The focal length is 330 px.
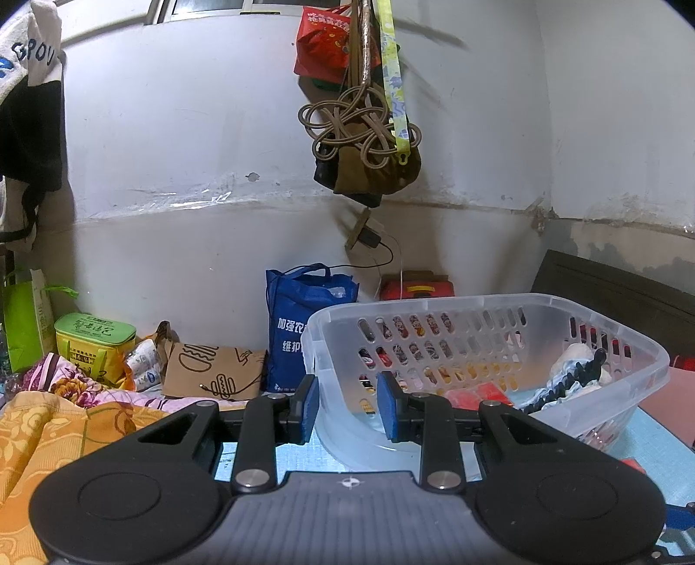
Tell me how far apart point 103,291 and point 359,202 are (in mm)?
871

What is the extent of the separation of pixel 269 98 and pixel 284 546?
3.436ft

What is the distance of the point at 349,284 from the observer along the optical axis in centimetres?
97.2

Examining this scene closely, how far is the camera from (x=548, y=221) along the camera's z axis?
1.178 m

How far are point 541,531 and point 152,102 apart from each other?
3.760ft

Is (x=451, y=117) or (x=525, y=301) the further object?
(x=451, y=117)

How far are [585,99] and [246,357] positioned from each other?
163.5cm

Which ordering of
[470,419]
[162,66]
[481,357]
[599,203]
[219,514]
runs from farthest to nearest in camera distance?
[599,203] > [162,66] > [481,357] > [470,419] > [219,514]

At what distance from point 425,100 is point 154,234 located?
0.991 metres

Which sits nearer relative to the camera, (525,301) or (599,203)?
(525,301)

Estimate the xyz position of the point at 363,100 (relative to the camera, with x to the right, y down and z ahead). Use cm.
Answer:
(4.2, -52.1, 68.4)

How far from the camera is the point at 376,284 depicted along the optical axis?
1.076 m

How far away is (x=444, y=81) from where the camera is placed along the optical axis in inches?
35.90

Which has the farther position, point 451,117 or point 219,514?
point 451,117

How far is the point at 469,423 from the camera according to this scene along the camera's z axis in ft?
0.290

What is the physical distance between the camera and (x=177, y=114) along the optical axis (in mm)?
750

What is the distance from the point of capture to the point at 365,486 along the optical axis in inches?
2.42

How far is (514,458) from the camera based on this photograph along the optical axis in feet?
0.208

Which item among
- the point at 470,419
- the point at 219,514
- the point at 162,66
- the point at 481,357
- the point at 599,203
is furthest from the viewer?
the point at 599,203

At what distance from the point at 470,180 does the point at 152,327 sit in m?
1.211

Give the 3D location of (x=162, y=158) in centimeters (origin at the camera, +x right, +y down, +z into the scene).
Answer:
(-55.7, -45.3, 78.2)

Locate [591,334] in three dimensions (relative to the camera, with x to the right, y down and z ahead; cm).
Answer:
(23.8, 2.4, 24.9)

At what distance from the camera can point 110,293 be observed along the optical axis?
0.851m
